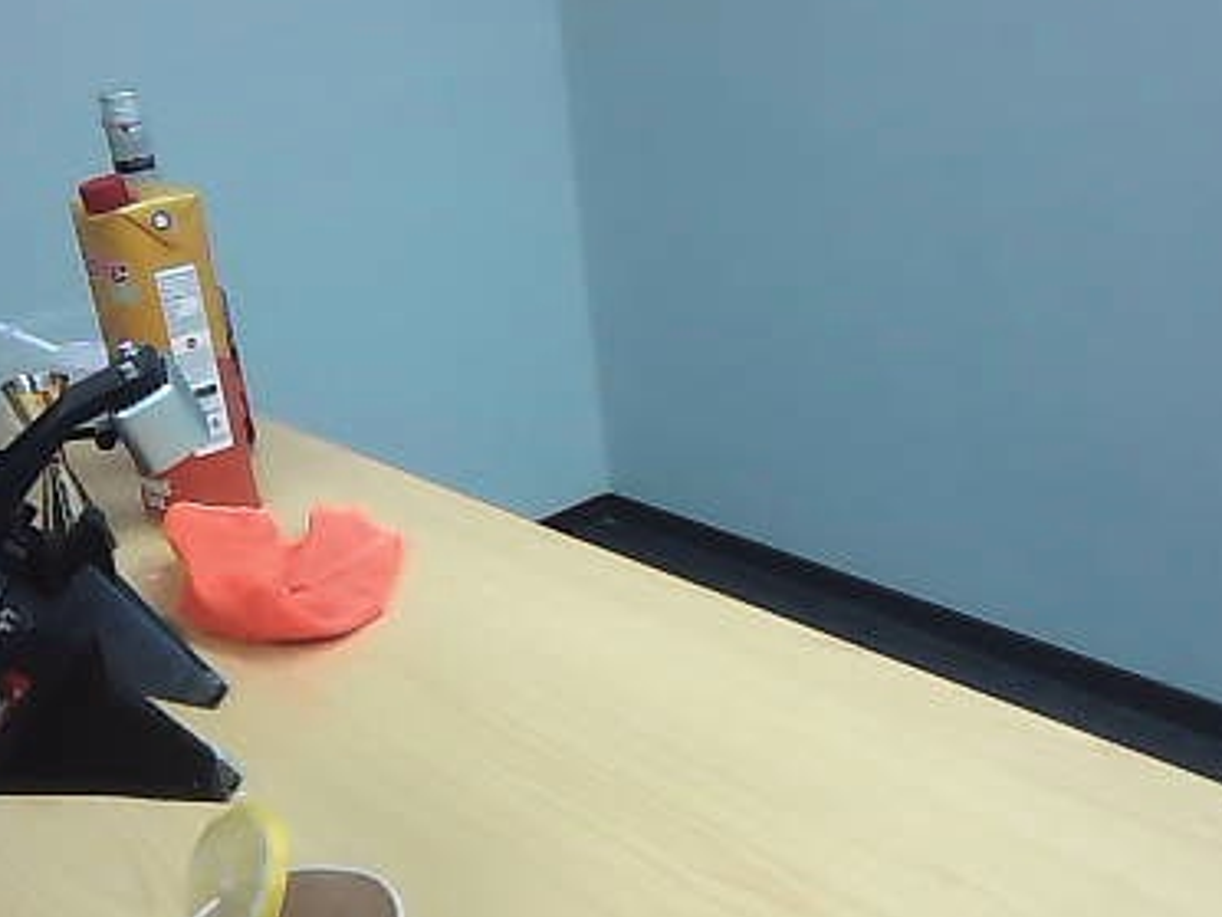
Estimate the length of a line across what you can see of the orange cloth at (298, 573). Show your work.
Physical size ≈ 13.6 cm
Opposite edges: (182, 573), (402, 573)
Size in the image = 402 − 182 = 220 px
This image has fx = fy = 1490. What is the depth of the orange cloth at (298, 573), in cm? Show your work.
Depth = focal length × physical size / size in the image = 1490 × 13.6 / 220 = 92.1 cm
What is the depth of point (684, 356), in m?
2.624
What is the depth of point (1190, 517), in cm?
195.9
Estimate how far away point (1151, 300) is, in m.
1.867
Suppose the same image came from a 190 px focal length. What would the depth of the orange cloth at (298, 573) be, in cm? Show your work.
Depth = focal length × physical size / size in the image = 190 × 13.6 / 220 = 11.7 cm
